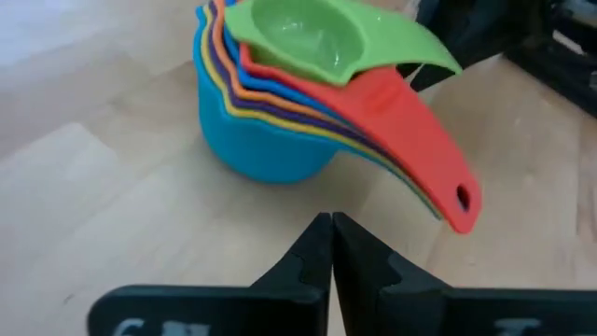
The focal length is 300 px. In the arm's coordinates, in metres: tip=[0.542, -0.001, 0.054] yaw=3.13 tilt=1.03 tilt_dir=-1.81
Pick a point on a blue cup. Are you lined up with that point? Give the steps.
Blue cup: at (261, 140)
Going straight down, the gripper lands at: (288, 266)
Error right in the image ≈ -0.026 m
Error up in the image ≈ 0.039 m
Image right, in the arm's axes = (cos(yaw), sin(yaw)) = (cos(3.13), sin(3.13)) = (-1.000, 0.012)
Image up, in the arm's axes = (-sin(yaw), cos(yaw)) = (-0.012, -1.000)
Move = error right × image right + error up × image up = -0.026 × (-1.000, 0.012) + 0.039 × (-0.012, -1.000) = (0.026, -0.039) m
New position = tip + move = (0.542, -0.001) + (0.026, -0.039) = (0.568, -0.040) m
Distance to move = √(0.026² + (-0.039)²) = 0.047 m
Lined up (within 0.02 m)? 0.047 ≥ 0.02, so no
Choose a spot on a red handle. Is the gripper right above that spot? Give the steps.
Red handle: at (421, 148)
Going straight down, the gripper lands at: (288, 266)
Error right in the image ≈ 0.032 m
Error up in the image ≈ 0.029 m
Image right, in the arm's axes = (cos(yaw), sin(yaw)) = (cos(3.13), sin(3.13)) = (-1.000, 0.012)
Image up, in the arm's axes = (-sin(yaw), cos(yaw)) = (-0.012, -1.000)
Move = error right × image right + error up × image up = 0.032 × (-1.000, 0.012) + 0.029 × (-0.012, -1.000) = (-0.032, -0.029) m
New position = tip + move = (0.542, -0.001) + (-0.032, -0.029) = (0.510, -0.030) m
Distance to move = √((-0.032)² + (-0.029)²) = 0.043 m
Lined up (within 0.02 m)? 0.043 ≥ 0.02, so no
